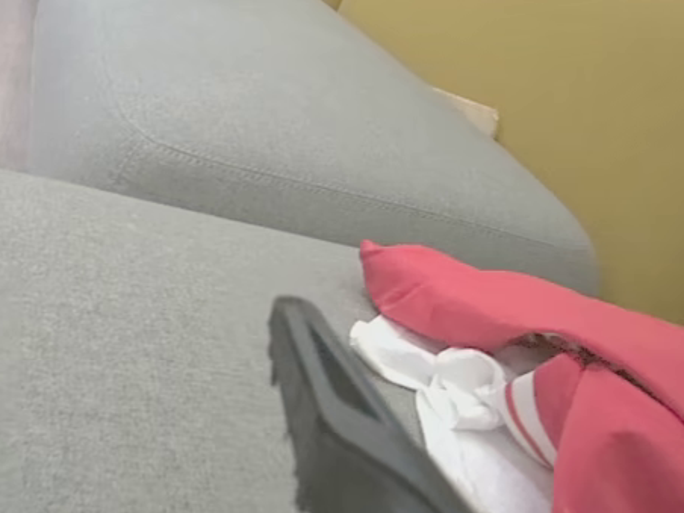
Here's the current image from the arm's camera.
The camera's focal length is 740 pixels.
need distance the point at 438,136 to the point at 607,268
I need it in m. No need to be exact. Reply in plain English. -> Going straight from the point at 438,136 to the point at 607,268 covers 0.24 meters.
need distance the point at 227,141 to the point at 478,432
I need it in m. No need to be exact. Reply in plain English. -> Going straight from the point at 227,141 to the point at 478,432 covers 0.39 meters.
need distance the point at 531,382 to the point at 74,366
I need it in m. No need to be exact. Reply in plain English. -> Going straight from the point at 531,382 to the point at 74,366 covers 0.19 meters.
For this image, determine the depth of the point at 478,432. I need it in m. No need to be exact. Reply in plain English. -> From the lens, the point at 478,432 is about 0.34 meters away.
